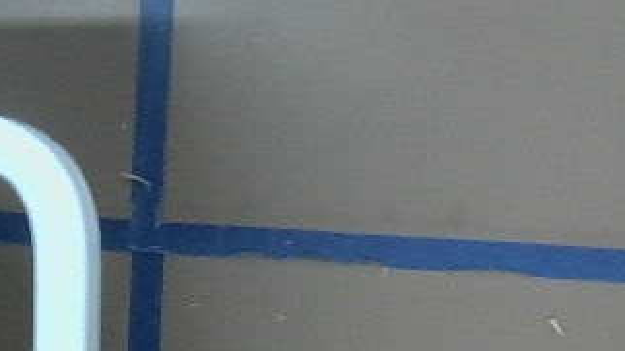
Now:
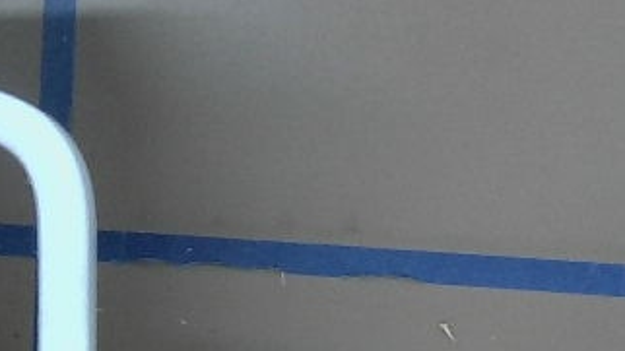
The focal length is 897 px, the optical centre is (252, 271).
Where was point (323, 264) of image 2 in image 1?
[426, 258]
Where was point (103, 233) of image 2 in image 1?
[199, 229]
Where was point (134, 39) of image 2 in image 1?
[233, 27]
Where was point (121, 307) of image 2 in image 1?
[218, 302]
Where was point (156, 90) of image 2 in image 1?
[255, 79]
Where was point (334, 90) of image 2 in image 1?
[440, 77]
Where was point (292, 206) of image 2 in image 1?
[394, 198]
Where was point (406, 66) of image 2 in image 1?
[515, 52]
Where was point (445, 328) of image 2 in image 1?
[554, 324]
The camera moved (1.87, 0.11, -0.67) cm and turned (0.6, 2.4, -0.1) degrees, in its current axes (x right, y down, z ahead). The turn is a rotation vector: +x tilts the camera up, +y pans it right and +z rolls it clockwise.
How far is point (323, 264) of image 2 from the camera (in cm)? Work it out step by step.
In image 1: (426, 258)
Lens distortion: small
With the camera's turn undone = (426, 258) rotated by (-0.6, -2.4, 0.1) degrees = (387, 268)
Parallax in x = 387 - 323 = 64 px
Pixels from centre = 387 - 252 = 135 px
Depth = (focal length * move right - pixels from centre * move ahead) / parallax = (897 * 1.87 - 135 * (-0.67)) / 64 = (1677.39 - (-90.45)) / 64 = 1767.84 / 64 = 27.6 cm
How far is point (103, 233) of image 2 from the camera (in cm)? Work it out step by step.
In image 1: (199, 229)
Lens distortion: small
With the camera's turn undone = (199, 229) rotated by (-0.6, -2.4, 0.1) degrees = (161, 238)
Parallax in x = 161 - 103 = 58 px
Pixels from centre = 161 - 252 = -91 px
Depth = (focal length * move right - pixels from centre * move ahead) / parallax = (897 * 1.87 - (-91) * (-0.67)) / 58 = (1677.39 - 60.97) / 58 = 1616.42 / 58 = 27.9 cm
